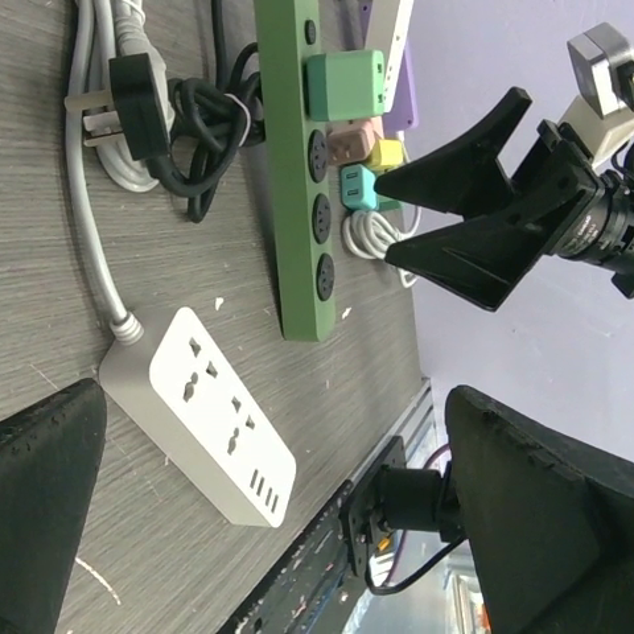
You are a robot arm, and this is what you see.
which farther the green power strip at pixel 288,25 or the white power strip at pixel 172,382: the green power strip
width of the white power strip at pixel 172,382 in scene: 6 cm
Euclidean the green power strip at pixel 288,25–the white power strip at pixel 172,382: 24 cm
